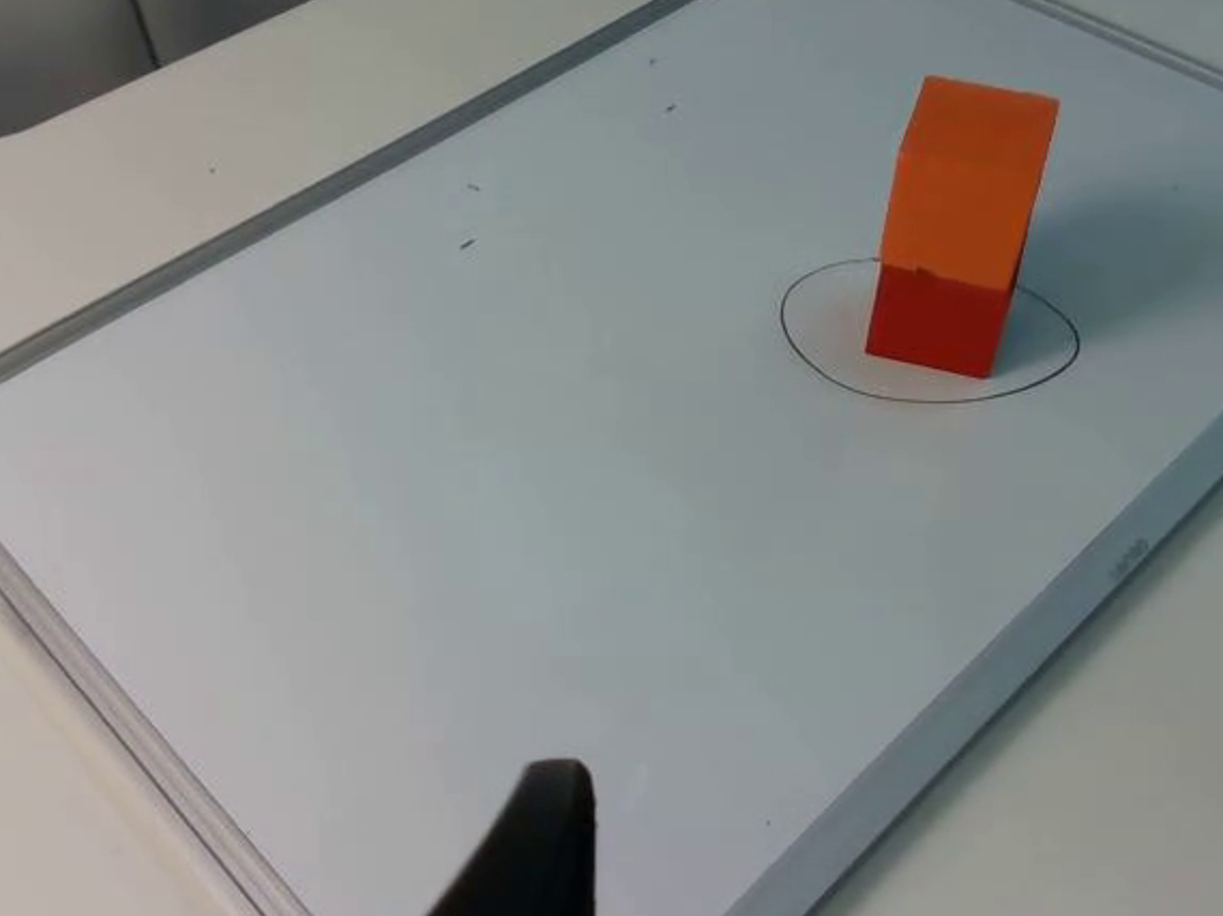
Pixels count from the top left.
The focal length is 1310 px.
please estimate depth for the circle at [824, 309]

It's about 559 mm away.

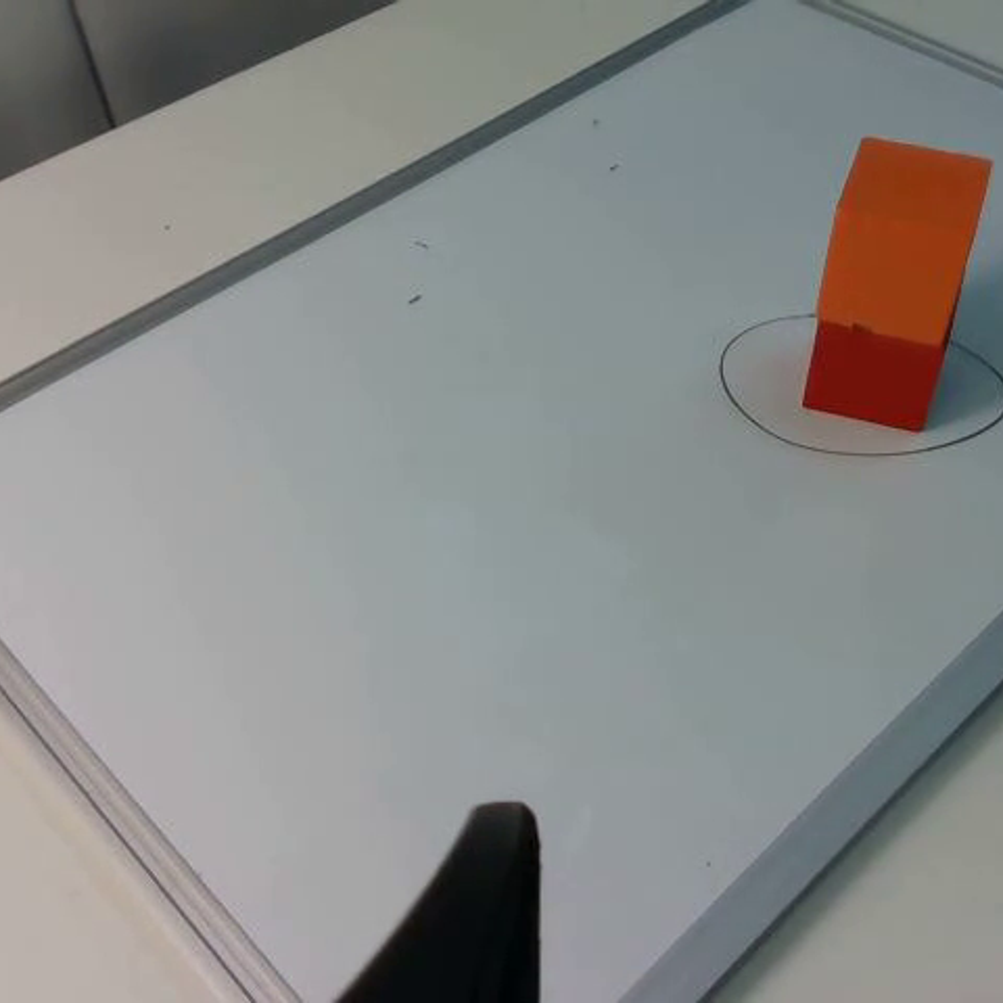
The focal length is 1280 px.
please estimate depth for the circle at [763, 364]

It's about 560 mm away.

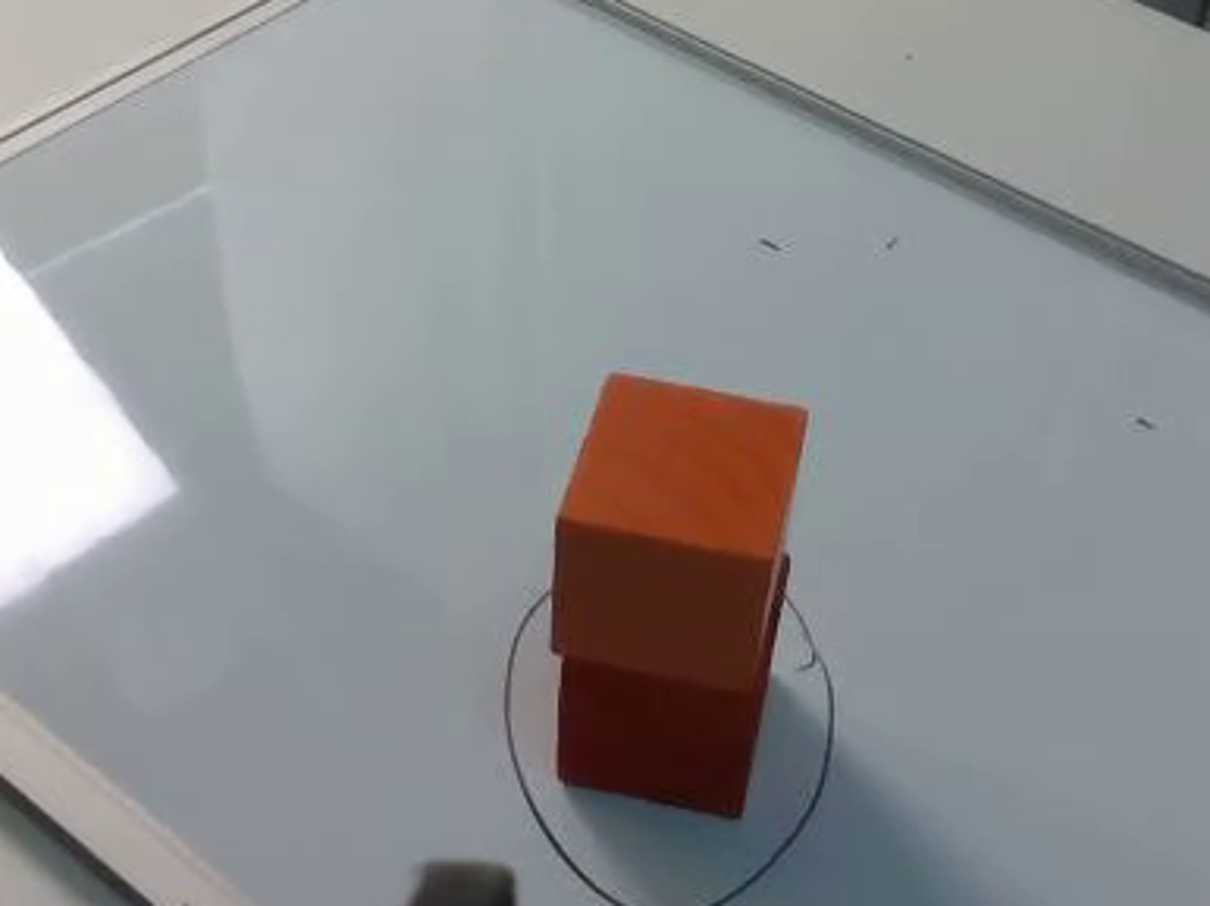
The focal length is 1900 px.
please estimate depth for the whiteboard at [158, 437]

It's about 576 mm away.

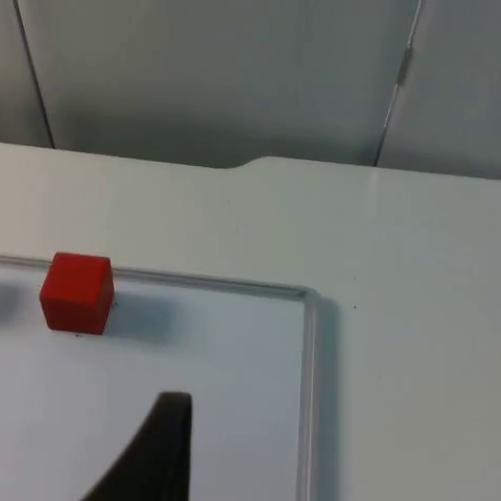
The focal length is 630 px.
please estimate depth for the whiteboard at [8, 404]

It's about 527 mm away.

